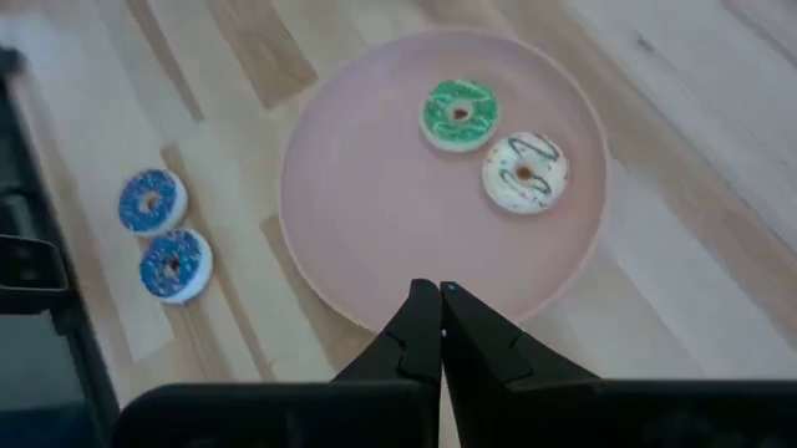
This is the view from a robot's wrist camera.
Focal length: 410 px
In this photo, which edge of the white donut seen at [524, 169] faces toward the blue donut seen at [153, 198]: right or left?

Left.

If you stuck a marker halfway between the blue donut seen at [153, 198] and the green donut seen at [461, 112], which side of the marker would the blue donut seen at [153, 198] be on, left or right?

Left.

